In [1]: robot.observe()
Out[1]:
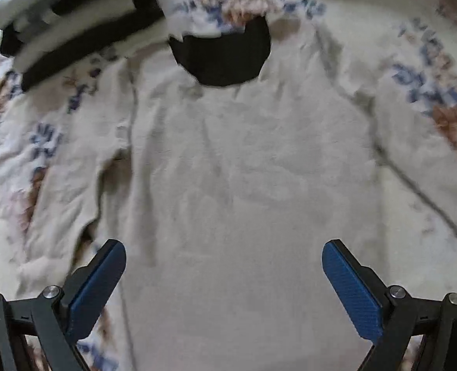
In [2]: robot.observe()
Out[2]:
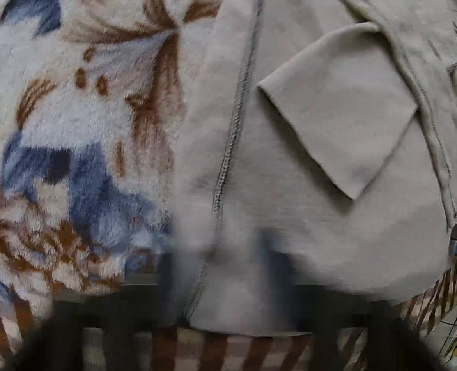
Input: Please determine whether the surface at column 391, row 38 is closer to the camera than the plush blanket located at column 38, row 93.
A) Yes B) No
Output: B) No
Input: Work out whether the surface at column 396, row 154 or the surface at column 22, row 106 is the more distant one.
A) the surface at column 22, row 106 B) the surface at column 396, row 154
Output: B) the surface at column 396, row 154
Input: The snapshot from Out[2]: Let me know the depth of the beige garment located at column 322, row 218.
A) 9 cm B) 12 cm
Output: B) 12 cm
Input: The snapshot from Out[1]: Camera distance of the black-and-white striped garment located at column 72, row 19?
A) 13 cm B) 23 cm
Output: B) 23 cm
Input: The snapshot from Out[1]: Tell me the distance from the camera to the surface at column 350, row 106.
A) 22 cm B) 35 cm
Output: A) 22 cm
